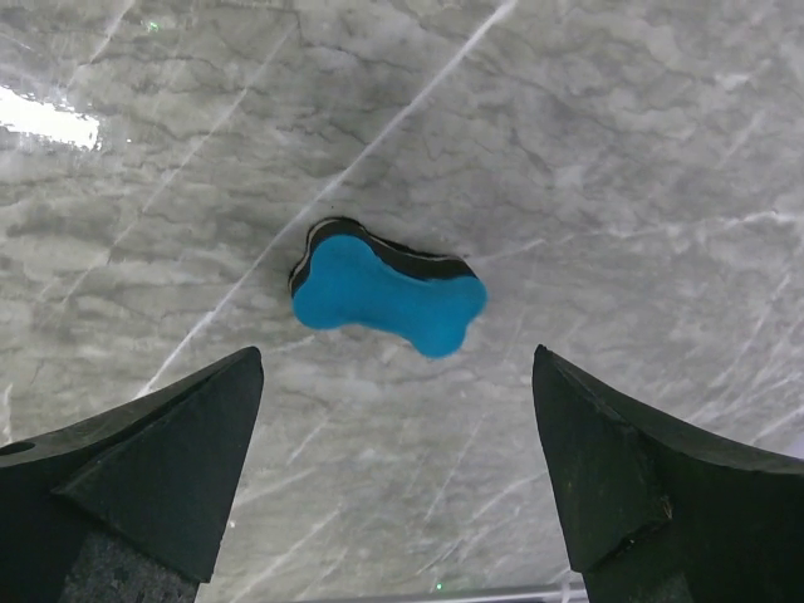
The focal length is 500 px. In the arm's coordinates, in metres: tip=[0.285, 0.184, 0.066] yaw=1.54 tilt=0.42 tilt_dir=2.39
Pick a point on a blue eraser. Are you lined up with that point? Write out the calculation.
Blue eraser: at (387, 297)
Where the gripper would land: (370, 300)
Gap right in the picture ≈ 0.007 m
Gap up in the picture ≈ 0.001 m
Picture right, in the arm's axes = (cos(yaw), sin(yaw)) = (cos(1.54), sin(1.54)) = (0.031, 1.000)
Picture up, in the arm's axes = (-sin(yaw), cos(yaw)) = (-1.000, 0.031)
Move = gap right * picture right + gap up * picture up = 0.007 * (0.031, 1.000) + 0.001 * (-1.000, 0.031) = (-0.001, 0.007) m
Goal = tip + move = (0.285, 0.184) + (-0.001, 0.007) = (0.284, 0.191) m
Distance to move = sqrt((-0.001)^2 + 0.007^2) = 0.007 m
Lined up (within 0.02 m)? 0.007 < 0.02, so yes
